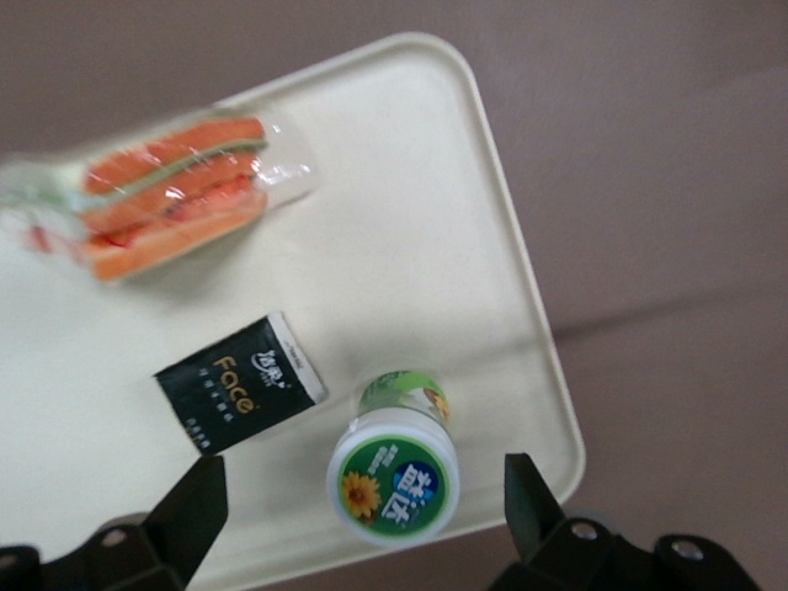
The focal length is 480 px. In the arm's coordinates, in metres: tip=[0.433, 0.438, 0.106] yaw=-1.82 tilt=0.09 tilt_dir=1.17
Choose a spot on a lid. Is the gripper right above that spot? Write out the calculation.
Lid: at (392, 479)
Where the gripper would land: (382, 422)
Gap right in the image: about 0.003 m
Gap up in the image: about -0.022 m
Image right, in the arm's axes = (cos(yaw), sin(yaw)) = (cos(-1.82), sin(-1.82)) = (-0.247, -0.969)
Image up, in the arm's axes = (-sin(yaw), cos(yaw)) = (0.969, -0.247)
Move = gap right * image right + gap up * image up = 0.003 * (-0.247, -0.969) + (-0.022) * (0.969, -0.247) = (-0.022, 0.003) m
Target = tip + move = (0.433, 0.438) + (-0.022, 0.003) = (0.411, 0.441) m
Length of the move = sqrt((-0.022)^2 + 0.003^2) = 0.022 m
Lined up (within 0.02 m)? 0.022 >= 0.02, so no
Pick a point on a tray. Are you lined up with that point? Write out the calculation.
Tray: at (392, 270)
Where the gripper would land: (382, 422)
Gap right in the image: about -0.004 m
Gap up in the image: about 0.056 m
Image right, in the arm's axes = (cos(yaw), sin(yaw)) = (cos(-1.82), sin(-1.82)) = (-0.247, -0.969)
Image up, in the arm's axes = (-sin(yaw), cos(yaw)) = (0.969, -0.247)
Move = gap right * image right + gap up * image up = -0.004 * (-0.247, -0.969) + 0.056 * (0.969, -0.247) = (0.055, -0.010) m
Target = tip + move = (0.433, 0.438) + (0.055, -0.010) = (0.488, 0.428) m
Length of the move = sqrt(0.055^2 + (-0.010)^2) = 0.056 m
Lined up (within 0.02 m)? 0.056 >= 0.02, so no
